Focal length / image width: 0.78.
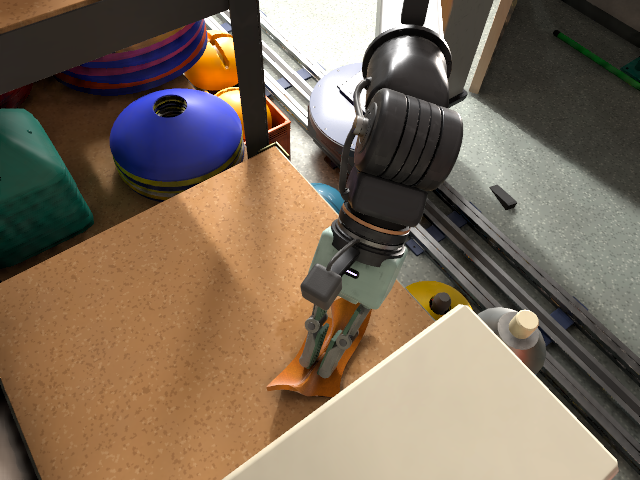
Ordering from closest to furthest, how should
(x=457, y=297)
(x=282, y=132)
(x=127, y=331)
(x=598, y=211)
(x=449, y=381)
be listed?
(x=449, y=381)
(x=127, y=331)
(x=457, y=297)
(x=282, y=132)
(x=598, y=211)

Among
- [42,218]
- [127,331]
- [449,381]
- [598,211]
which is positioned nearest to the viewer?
[449,381]

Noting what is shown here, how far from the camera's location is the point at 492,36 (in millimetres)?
1841

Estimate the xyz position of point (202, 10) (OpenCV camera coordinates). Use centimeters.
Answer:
(-11.9, -23.2, 51.1)

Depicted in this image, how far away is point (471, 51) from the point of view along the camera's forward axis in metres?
1.533

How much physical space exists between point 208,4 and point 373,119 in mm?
243

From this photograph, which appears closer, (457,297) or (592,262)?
(457,297)

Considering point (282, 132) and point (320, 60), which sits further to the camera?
point (320, 60)

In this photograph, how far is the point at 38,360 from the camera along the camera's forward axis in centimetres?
51.7

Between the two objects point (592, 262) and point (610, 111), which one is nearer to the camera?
point (592, 262)

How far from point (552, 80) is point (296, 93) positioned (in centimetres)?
108.2

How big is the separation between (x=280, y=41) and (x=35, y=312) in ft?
6.096

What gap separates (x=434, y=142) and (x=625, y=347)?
1.369m

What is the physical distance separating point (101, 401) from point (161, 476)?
0.317 feet

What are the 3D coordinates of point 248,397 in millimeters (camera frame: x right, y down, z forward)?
(-71, 157, 504)

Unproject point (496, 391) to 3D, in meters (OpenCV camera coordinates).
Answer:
(0.098, 0.084, 0.281)

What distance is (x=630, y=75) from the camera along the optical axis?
2.158 m

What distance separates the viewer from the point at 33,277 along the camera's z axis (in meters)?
0.568

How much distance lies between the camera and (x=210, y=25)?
2190 mm

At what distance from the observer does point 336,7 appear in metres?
2.363

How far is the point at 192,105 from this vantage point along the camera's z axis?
71.4 centimetres

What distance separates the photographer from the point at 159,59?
0.823m

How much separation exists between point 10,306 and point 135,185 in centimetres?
23.8
